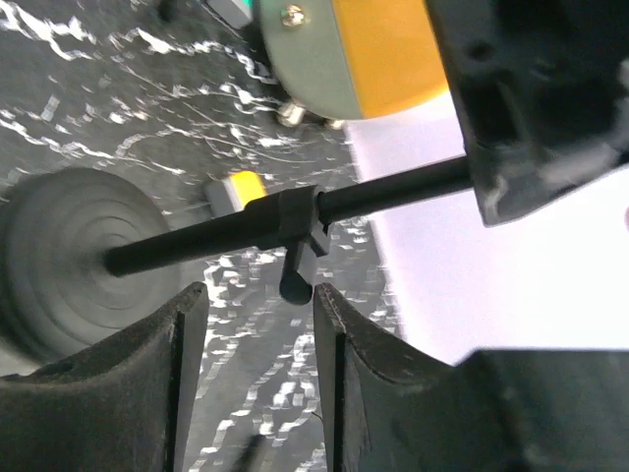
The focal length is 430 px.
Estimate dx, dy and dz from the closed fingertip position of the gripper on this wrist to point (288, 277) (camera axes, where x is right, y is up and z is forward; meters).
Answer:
(0.010, 0.005, 0.001)

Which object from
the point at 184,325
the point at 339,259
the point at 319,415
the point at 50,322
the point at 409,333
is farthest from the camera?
the point at 409,333

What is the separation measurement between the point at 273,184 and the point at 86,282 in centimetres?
23.3

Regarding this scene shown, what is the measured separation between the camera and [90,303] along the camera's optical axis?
0.221m

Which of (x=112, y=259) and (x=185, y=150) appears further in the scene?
(x=185, y=150)

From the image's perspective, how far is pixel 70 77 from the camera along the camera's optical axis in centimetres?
24.1

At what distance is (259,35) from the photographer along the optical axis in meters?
0.461

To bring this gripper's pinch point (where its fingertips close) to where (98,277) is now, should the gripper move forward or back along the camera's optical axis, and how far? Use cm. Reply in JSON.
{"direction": "forward", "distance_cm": 7.8}

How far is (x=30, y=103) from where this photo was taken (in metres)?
0.217

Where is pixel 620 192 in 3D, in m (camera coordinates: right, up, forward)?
(0.384, 0.055, 0.564)

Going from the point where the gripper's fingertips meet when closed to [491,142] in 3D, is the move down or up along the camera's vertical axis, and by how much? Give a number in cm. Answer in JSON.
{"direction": "up", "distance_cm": 3.6}

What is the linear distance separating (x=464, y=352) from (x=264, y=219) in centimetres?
60.0

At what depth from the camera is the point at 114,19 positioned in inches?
11.08

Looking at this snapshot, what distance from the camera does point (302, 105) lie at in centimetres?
42.9

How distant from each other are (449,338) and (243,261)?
0.445 metres

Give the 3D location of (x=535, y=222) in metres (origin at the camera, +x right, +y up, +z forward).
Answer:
(0.300, 0.018, 0.604)

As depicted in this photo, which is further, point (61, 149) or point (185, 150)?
point (185, 150)

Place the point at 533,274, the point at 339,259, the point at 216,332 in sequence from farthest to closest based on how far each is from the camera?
1. the point at 533,274
2. the point at 339,259
3. the point at 216,332

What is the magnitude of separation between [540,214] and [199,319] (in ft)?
1.905

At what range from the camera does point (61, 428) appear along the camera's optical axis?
4.9cm

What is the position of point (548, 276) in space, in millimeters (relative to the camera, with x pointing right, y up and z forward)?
(323, -57, 614)

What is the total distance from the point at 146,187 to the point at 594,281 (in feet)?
1.930

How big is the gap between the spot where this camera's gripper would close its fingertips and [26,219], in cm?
13.5

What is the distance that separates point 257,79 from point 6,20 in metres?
0.253

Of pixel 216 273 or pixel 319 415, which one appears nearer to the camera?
pixel 216 273

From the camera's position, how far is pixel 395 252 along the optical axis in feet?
2.215

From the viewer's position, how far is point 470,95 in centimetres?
7.9
